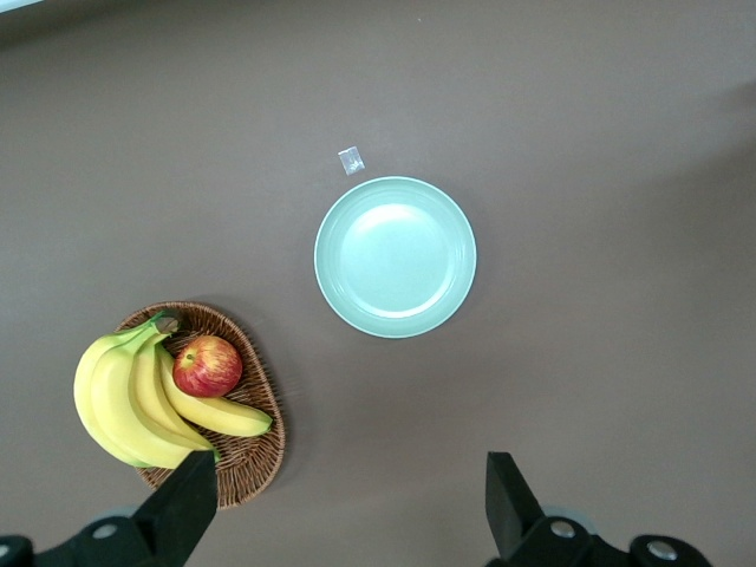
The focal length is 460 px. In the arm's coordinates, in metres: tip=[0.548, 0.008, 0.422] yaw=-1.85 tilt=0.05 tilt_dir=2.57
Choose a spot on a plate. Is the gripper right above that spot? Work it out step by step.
Plate: at (395, 242)
Spot straight below the gripper: (378, 291)
Offset right in the image ≈ 0.022 m
Offset up in the image ≈ 0.061 m
Image right, in the arm's axes = (cos(yaw), sin(yaw)) = (cos(-1.85), sin(-1.85)) = (-0.276, -0.961)
Image up, in the arm's axes = (-sin(yaw), cos(yaw)) = (0.961, -0.276)
Move = offset right · image right + offset up · image up = 0.022 · (-0.276, -0.961) + 0.061 · (0.961, -0.276) = (0.053, -0.038) m
New position = tip + move = (0.548, 0.008) + (0.053, -0.038) = (0.601, -0.030) m
Distance to move = √(0.053² + (-0.038)²) = 0.065 m
Lined up (within 0.02 m)? 0.065 ≥ 0.02, so no
